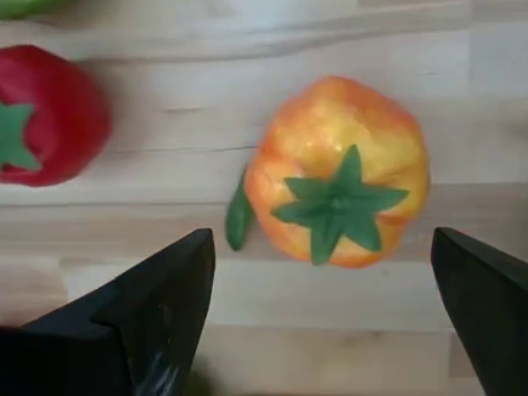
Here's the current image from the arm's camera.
Figure out the distance from the fingertips to the orange-yellow pepper. Use centimeters. Number only.
Answer:
4.5
Figure out the distance from the fingertips to the red tomato. Use centimeters. Number only.
Answer:
14.4
